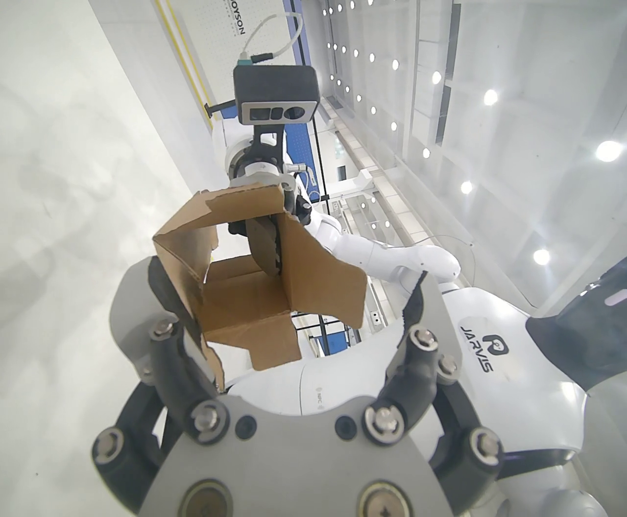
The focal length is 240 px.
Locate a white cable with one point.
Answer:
[272,54]

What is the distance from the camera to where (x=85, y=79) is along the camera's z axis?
322mm

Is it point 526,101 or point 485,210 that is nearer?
point 526,101

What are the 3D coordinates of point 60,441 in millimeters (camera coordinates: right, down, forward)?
(-239, 177, 205)

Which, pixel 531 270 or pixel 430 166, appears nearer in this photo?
pixel 531 270

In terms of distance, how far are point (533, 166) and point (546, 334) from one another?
404.5 centimetres

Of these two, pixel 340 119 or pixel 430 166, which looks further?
pixel 340 119

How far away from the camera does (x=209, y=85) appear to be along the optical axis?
246.0 centimetres

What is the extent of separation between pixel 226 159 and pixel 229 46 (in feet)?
9.391

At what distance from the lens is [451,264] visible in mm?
514

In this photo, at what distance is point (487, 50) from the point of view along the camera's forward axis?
2.975 m

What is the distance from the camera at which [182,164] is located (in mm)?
1835

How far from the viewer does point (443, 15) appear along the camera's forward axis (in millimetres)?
3357

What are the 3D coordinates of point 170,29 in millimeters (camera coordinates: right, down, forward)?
(-1209, -2195, 2013)

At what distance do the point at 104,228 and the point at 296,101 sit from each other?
322mm

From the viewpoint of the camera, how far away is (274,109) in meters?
0.188

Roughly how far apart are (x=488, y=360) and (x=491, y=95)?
14.931 ft

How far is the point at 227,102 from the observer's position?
2.584 metres
